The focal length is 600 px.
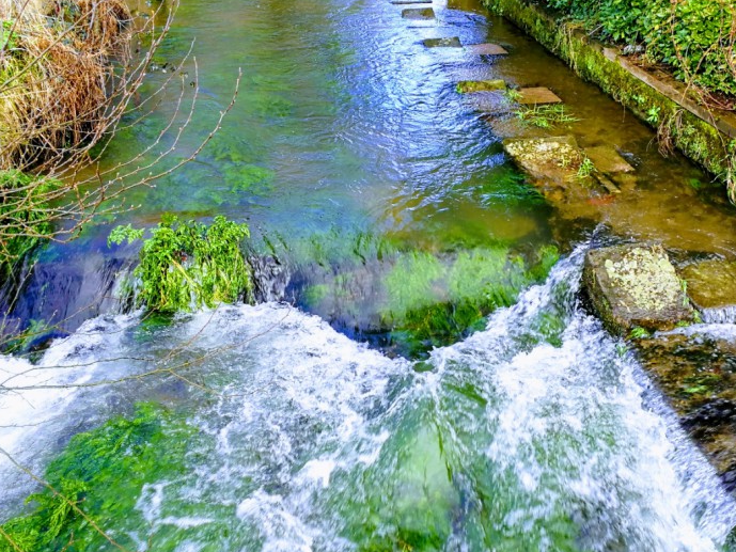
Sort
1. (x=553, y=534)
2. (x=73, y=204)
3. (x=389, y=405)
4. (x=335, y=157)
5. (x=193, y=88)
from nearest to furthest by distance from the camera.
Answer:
1. (x=553, y=534)
2. (x=389, y=405)
3. (x=73, y=204)
4. (x=335, y=157)
5. (x=193, y=88)

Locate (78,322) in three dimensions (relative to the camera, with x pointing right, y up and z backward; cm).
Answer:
(-210, -34, -460)

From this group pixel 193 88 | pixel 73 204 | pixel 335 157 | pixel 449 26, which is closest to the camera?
pixel 73 204

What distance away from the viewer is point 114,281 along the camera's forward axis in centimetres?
471

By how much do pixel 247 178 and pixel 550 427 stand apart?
11.4 ft

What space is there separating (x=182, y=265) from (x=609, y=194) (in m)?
3.64

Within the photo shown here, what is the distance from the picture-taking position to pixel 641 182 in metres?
5.40

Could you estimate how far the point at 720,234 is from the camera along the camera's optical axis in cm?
475

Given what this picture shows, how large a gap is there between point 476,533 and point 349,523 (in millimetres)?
688

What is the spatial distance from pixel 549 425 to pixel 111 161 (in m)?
4.58

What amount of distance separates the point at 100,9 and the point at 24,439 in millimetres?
5091

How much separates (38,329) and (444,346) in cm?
293

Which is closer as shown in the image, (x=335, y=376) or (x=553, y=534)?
(x=553, y=534)

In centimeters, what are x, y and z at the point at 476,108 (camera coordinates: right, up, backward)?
(124, 191, -673)

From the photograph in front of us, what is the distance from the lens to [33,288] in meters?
4.71

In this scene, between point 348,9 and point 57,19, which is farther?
point 348,9

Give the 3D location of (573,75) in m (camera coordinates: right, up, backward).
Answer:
(2.62, 2.57, -7.46)

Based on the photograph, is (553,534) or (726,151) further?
(726,151)

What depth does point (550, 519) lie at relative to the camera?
3279 mm

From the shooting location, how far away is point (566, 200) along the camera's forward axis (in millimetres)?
5195

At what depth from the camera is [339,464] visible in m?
3.69

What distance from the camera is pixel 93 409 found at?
405 cm

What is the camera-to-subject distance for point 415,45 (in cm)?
841
